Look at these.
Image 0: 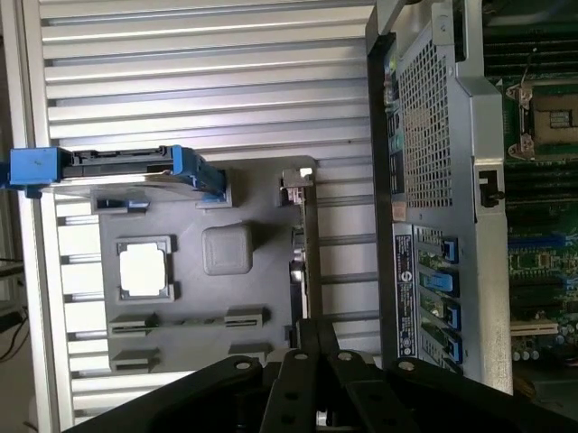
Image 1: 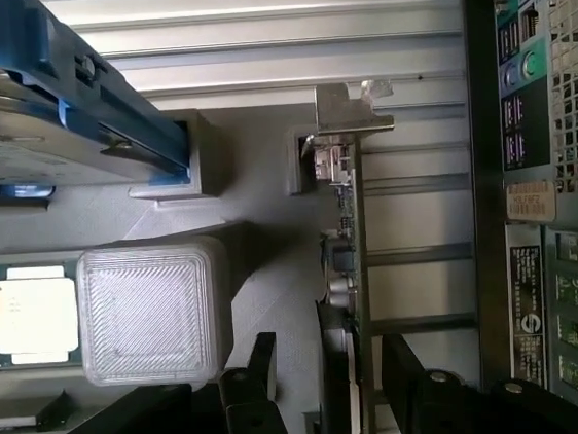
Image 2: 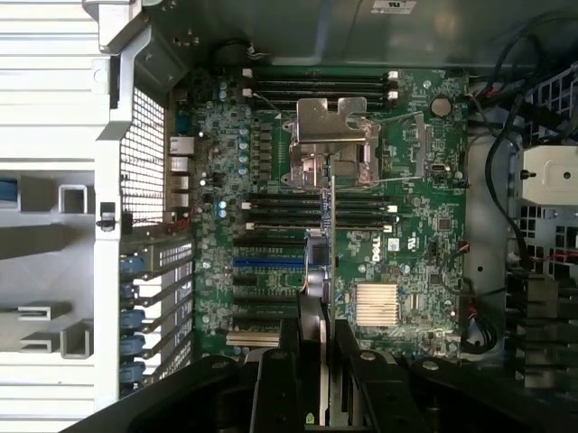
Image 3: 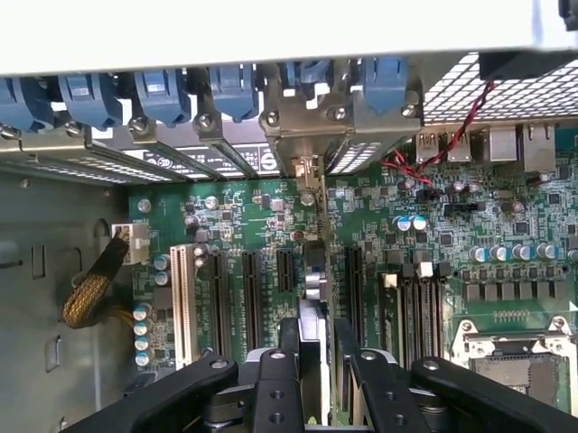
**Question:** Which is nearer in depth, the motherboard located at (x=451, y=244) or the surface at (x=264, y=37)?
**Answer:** The surface at (x=264, y=37).

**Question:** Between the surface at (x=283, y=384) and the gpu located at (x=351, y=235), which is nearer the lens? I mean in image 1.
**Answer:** The gpu located at (x=351, y=235).

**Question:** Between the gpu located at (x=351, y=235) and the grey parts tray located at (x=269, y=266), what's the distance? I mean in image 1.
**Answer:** 8.2 cm.

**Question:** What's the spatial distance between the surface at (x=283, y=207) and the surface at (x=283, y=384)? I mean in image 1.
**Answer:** 9.7 cm.

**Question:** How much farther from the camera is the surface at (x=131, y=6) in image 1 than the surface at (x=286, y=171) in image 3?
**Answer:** 3.5 cm.

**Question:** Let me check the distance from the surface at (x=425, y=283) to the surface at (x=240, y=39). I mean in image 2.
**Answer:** 30.2 cm.

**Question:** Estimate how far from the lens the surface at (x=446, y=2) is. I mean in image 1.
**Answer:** 22.0 cm.

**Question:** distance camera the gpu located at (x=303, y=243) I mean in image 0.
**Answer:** 28.0 cm.

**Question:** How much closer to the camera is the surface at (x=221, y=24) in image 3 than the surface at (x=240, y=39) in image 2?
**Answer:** 26.0 cm.

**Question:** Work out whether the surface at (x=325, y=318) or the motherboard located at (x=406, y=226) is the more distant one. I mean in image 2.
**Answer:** The motherboard located at (x=406, y=226).

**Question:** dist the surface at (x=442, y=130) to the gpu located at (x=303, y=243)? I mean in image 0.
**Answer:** 12.7 cm.

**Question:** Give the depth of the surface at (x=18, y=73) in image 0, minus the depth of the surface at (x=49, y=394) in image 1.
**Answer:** 14.6 cm.

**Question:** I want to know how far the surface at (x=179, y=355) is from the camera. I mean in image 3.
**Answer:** 20.5 cm.

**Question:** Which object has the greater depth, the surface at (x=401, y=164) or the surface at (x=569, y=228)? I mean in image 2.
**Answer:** The surface at (x=401, y=164).

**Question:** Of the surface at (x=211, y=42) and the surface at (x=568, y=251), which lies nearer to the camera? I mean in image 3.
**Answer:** The surface at (x=211, y=42).

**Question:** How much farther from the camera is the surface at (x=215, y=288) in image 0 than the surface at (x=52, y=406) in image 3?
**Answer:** 19.6 cm.

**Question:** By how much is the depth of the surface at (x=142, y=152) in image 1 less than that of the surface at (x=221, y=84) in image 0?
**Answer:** 21.9 cm.

